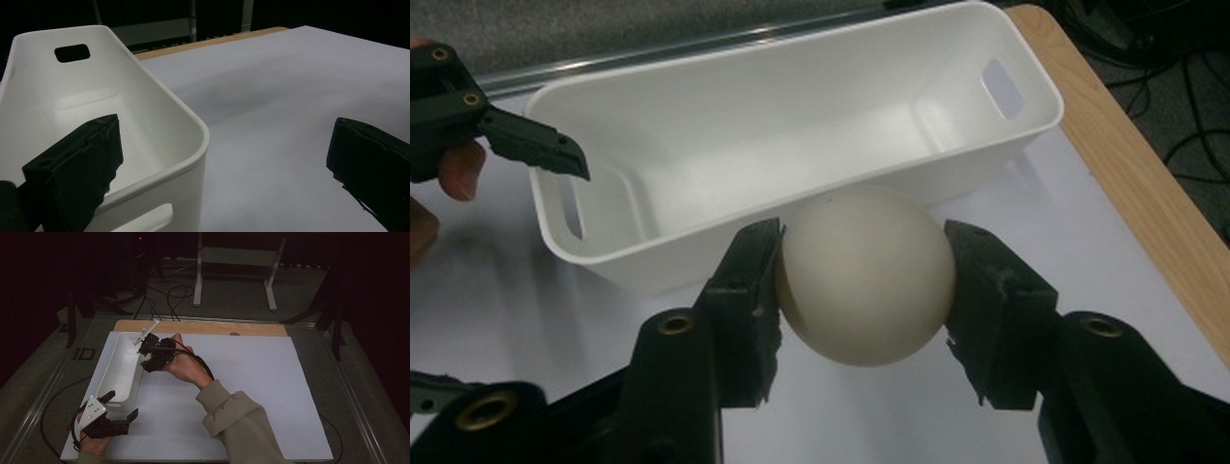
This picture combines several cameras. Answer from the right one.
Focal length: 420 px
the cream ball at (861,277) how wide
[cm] Approximately 3.6 centimeters.
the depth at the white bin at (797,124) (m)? Approximately 0.310 meters.
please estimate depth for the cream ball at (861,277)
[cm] Approximately 8.4 centimeters.
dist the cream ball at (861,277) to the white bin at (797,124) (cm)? Approximately 24.4 centimeters.
